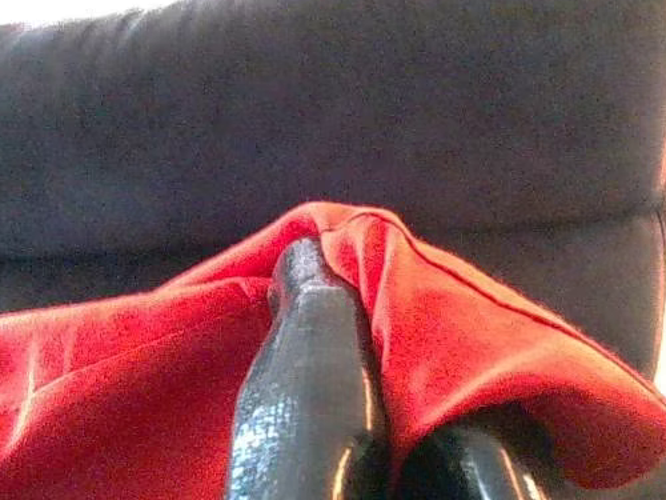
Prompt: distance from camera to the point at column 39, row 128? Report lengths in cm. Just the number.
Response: 39.6

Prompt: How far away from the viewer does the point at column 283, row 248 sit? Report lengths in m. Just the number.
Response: 0.101

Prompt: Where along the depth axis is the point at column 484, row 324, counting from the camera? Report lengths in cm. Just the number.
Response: 6.5

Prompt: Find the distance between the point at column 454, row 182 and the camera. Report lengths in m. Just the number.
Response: 0.368

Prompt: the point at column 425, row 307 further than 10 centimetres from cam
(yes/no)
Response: No

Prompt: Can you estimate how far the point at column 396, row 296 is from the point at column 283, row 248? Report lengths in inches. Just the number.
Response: 1.5

